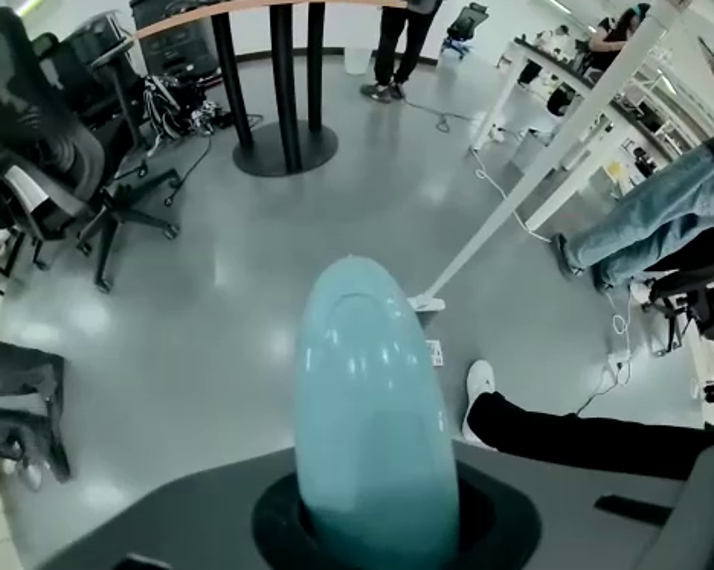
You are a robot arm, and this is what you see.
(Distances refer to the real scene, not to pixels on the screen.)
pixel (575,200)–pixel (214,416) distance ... 2659 mm
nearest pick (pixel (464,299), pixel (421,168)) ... pixel (464,299)
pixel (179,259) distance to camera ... 884 mm
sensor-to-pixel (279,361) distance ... 732 mm
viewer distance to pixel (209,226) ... 966 mm
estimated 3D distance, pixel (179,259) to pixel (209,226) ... 196 mm
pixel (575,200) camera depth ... 1401 mm
